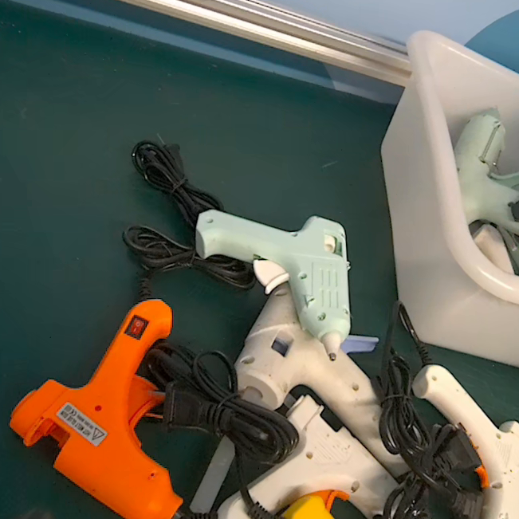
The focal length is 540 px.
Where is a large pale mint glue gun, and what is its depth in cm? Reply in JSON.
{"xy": [489, 189], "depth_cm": 50.1}
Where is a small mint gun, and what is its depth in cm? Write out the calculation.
Location: (304, 259)
Edges: (265, 289), (321, 218)
Size in pixels = √((321 − 265)² + (289 − 218)²) = 90 px
True size ≈ 6.3 cm
Depth = focal length × true size ÷ size in pixels = 540 × 6.3 ÷ 90 = 37.8 cm
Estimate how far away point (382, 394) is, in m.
0.358
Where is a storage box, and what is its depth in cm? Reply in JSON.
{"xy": [479, 322], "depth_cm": 41.4}
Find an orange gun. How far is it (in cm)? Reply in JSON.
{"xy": [91, 415], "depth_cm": 28.4}
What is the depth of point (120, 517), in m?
0.273
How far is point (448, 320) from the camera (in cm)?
41.6
